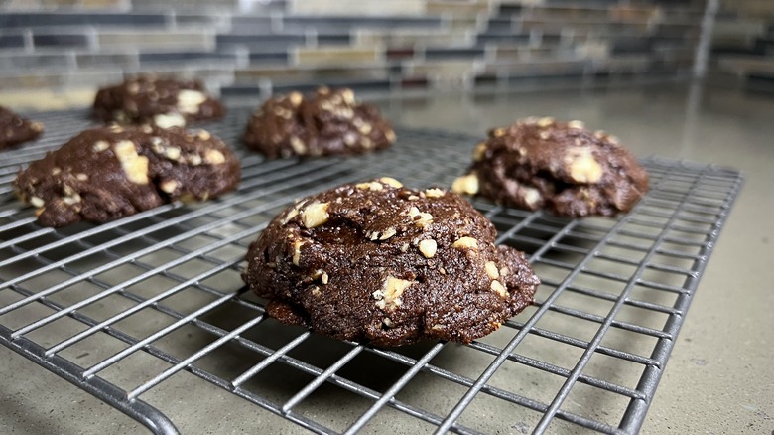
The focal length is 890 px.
- the chocolate cookie @ 389,265 major axis length: 3.5 inches
- the chocolate cookie @ 389,265 depth value: 10.5 inches
